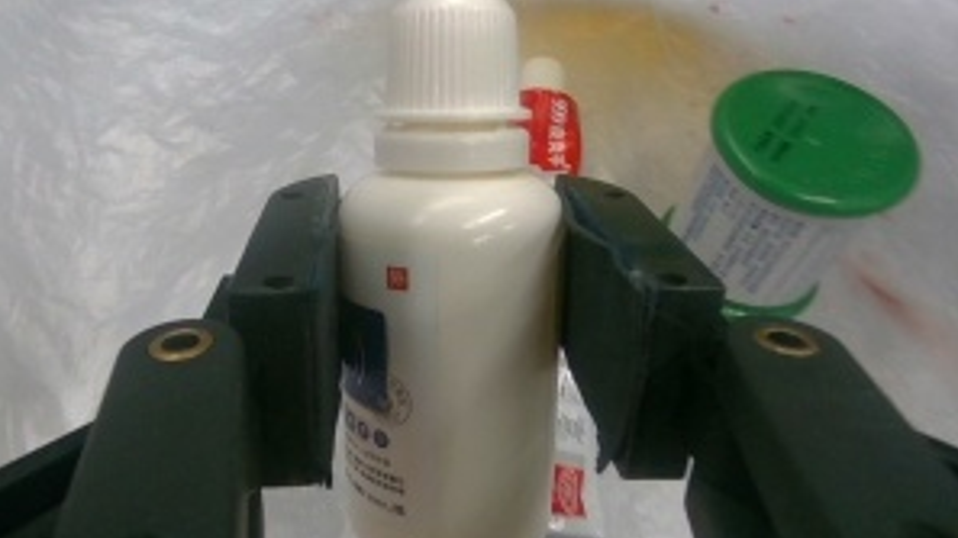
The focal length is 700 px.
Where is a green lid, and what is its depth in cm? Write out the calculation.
Location: (814, 143)
Opposite edges: (717, 144), (914, 144)
Apparent size = 914 - 717 = 197 px
Actual size ~ 3.8 cm
Distance = focal length * actual size / apparent size = 700 * 3.8 / 197 = 13.5 cm
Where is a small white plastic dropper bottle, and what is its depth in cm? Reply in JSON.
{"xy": [449, 220], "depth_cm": 8.0}
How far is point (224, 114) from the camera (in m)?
0.207
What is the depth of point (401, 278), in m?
0.084
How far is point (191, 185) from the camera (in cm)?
19.1
